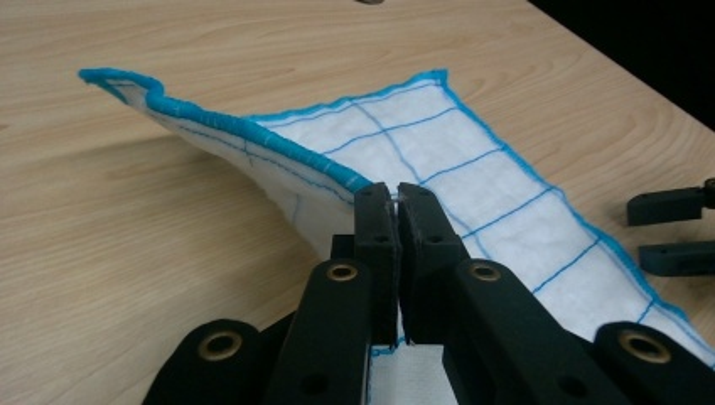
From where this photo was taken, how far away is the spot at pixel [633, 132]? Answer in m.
Roughly 0.347 m.
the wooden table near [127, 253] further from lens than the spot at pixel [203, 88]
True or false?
false
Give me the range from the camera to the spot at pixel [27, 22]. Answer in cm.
The spot at pixel [27, 22] sits about 24.6 cm away.
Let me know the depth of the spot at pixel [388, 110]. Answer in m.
Looks like 0.276 m.
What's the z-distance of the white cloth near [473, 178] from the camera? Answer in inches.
I'd say 10.0 in.
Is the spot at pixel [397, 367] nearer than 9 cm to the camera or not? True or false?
false
